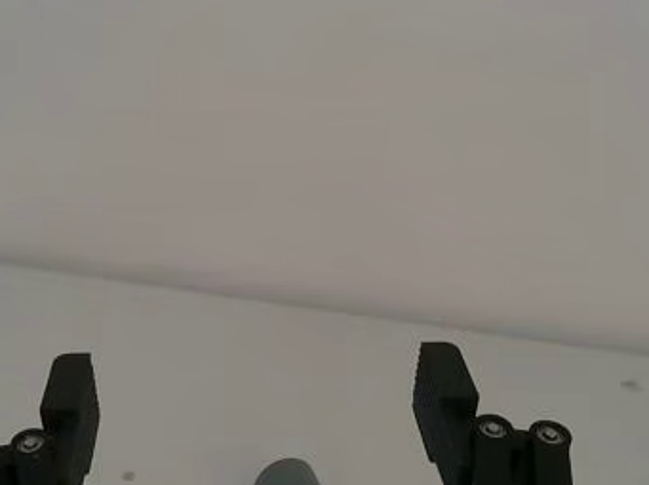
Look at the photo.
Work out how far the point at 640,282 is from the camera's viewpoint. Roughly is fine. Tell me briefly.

Looks like 45 centimeters.

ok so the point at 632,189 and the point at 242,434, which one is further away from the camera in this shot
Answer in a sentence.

The point at 632,189 is farther.

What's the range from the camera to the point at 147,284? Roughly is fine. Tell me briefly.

About 48 centimeters.

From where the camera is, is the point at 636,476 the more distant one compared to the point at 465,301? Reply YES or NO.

NO.

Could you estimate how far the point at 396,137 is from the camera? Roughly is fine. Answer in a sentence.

Its depth is about 42 centimeters.

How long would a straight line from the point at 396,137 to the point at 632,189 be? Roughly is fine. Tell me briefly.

Roughly 13 centimeters.

